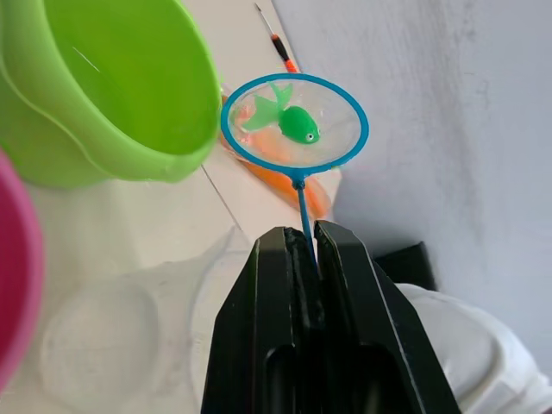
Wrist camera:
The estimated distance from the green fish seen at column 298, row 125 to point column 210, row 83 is 63 millimetres.
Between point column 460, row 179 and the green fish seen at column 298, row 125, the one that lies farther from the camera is point column 460, row 179.
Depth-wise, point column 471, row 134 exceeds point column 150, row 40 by 461 millimetres.
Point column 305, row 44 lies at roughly 626 millimetres from the camera.
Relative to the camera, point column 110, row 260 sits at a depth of 213 millimetres.
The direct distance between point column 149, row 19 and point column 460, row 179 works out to 715 millimetres.
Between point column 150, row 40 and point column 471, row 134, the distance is 657 millimetres.
